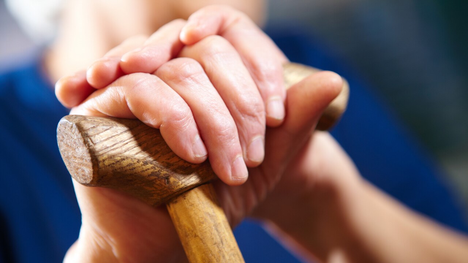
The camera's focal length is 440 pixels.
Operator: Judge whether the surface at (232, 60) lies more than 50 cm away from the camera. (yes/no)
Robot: no
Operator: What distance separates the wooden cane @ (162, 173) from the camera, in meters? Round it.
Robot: 0.19 m
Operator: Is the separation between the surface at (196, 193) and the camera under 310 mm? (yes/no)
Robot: yes
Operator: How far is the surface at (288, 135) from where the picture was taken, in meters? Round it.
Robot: 0.23 m
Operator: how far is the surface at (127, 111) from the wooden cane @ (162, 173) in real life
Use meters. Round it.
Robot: 0.03 m
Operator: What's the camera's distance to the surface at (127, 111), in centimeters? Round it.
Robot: 19 cm
